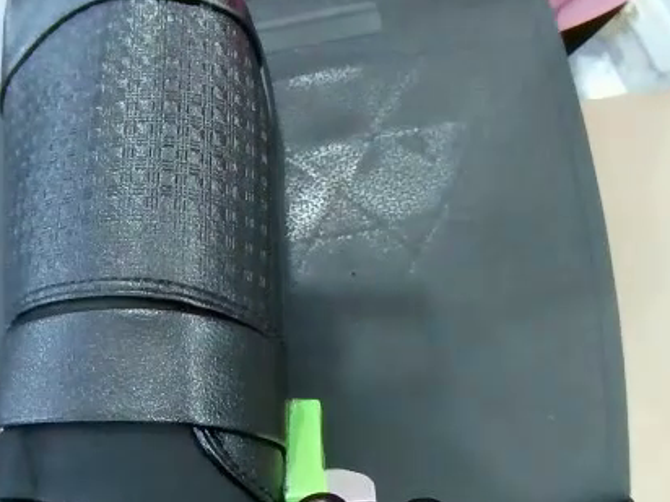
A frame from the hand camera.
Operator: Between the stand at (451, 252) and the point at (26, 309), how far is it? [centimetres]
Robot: approximately 16.5 cm
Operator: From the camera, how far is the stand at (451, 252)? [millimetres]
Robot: approximately 226 mm
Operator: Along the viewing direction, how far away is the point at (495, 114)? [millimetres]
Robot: approximately 226 mm
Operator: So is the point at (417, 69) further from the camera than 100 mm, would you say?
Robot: yes
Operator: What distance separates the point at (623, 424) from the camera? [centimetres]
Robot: approximately 23.0 cm
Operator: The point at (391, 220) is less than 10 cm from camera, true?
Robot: no
